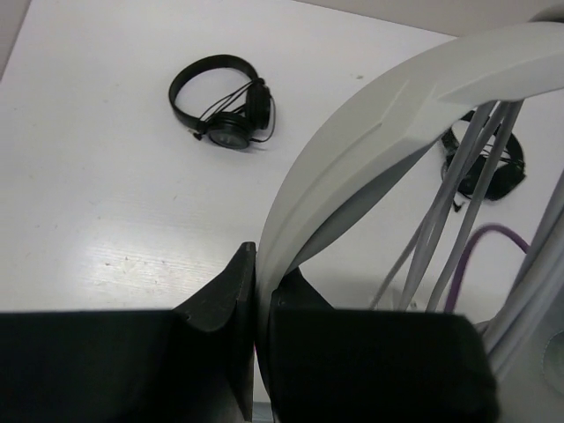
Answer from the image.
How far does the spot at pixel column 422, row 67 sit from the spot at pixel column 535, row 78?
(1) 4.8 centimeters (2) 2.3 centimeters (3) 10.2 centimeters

2

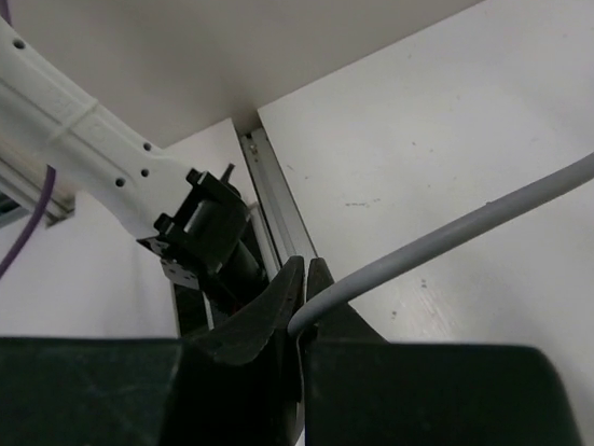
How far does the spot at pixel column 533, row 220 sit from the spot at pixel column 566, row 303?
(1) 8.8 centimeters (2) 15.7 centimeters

1

